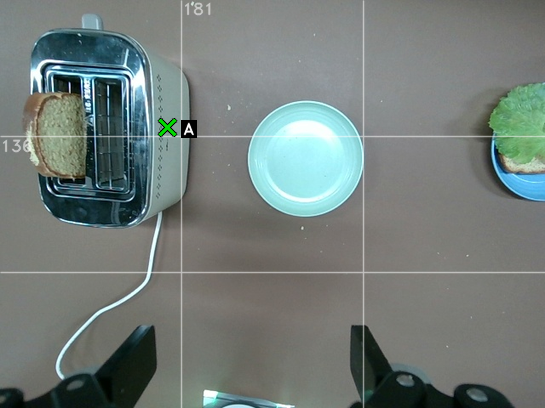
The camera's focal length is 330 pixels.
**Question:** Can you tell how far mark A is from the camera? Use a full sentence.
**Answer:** In this image, the depth of mark A is roughly 470 mm.

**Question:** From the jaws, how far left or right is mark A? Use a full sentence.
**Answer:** I need to move sideways to line up with mark A, and the move is 145 mm to the left.

